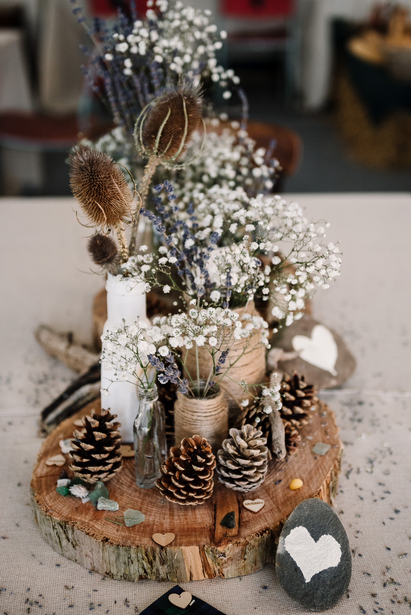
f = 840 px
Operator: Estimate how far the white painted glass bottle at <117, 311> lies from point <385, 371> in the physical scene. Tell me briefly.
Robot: Roughly 40.4 cm in a straight line.
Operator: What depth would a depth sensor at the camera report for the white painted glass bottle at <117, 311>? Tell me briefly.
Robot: It's roughly 79.7 cm from the lens.
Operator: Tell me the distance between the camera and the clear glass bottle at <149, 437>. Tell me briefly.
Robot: The clear glass bottle at <149, 437> sits about 77.5 cm away.
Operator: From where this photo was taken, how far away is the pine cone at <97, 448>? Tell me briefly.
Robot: Roughly 77.8 cm from the viewpoint.
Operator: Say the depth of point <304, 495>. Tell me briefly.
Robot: Around 78.0 cm.
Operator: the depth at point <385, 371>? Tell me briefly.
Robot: 104.7 cm, roughly.
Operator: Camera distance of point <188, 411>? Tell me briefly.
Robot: About 77.8 cm.
